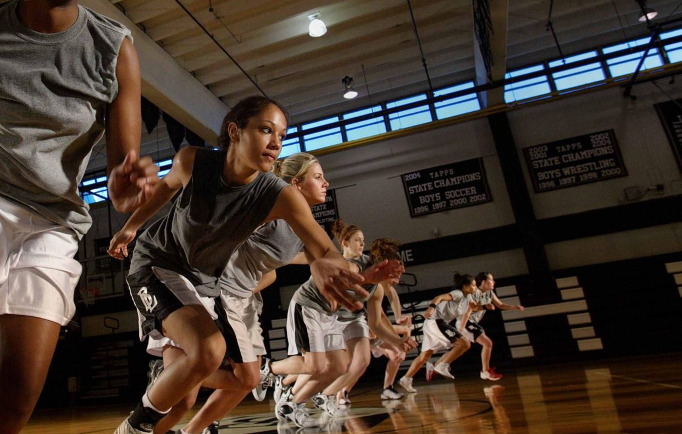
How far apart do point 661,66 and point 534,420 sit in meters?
8.86

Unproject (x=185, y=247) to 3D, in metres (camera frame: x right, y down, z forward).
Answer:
(-0.61, 0.12, 2.06)

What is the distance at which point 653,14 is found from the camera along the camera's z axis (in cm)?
969

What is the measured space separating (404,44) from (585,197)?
13.4 feet

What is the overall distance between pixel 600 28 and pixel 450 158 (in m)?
3.39

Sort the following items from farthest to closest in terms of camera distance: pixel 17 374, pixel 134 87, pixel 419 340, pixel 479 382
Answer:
pixel 419 340 → pixel 479 382 → pixel 134 87 → pixel 17 374

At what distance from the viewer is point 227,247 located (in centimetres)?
207

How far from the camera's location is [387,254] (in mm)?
4050

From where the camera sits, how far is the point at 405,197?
34.9 feet

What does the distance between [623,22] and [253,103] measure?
991 centimetres

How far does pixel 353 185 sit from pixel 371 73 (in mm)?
2202

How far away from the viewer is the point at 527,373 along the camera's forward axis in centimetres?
763

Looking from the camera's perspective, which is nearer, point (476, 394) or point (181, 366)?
point (181, 366)

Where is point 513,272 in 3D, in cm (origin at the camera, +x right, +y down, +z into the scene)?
(298, 98, 988)

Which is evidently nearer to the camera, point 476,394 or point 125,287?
point 476,394

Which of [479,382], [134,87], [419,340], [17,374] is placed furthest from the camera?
[419,340]

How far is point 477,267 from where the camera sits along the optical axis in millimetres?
10025

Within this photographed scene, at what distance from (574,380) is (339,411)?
2.30m

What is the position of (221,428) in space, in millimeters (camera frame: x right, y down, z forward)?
(-890, 1568, 3949)

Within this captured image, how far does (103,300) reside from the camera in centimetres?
1199

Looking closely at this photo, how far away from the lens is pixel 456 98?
10.9m

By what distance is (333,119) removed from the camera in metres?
11.4

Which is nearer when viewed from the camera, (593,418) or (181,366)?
(181,366)
